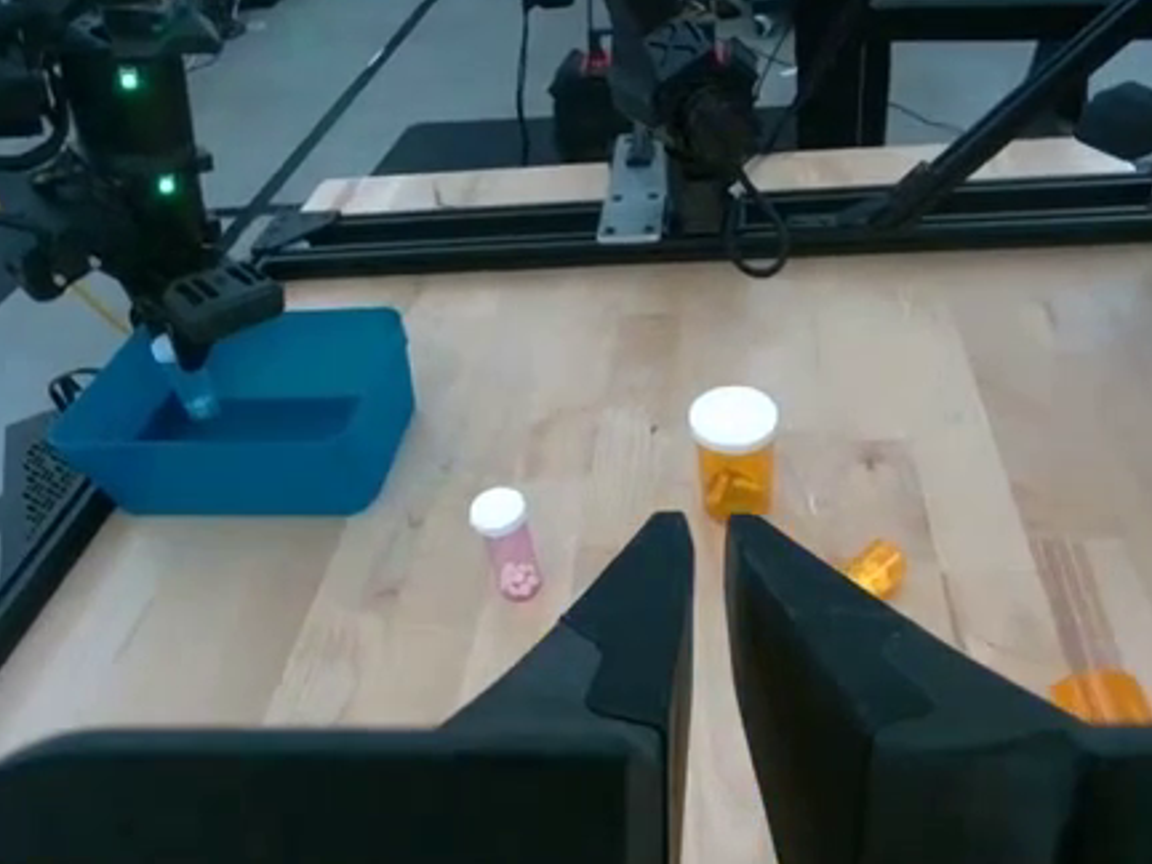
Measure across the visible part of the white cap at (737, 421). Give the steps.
Physical size ≈ 4.4 cm
Endpoints: (689, 421), (777, 421)
Apparent size = 777 - 689 = 88 px
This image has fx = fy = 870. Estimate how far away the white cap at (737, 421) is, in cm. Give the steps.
Distance from the camera = focal length * physical size / apparent size = 870 * 4.4 / 88 = 43.5 cm
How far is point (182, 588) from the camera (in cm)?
47.8
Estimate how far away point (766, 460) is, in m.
0.443
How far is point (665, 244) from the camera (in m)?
0.668
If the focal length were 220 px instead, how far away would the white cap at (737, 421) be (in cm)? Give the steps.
Distance from the camera = focal length * physical size / apparent size = 220 * 4.4 / 88 = 11.0 cm
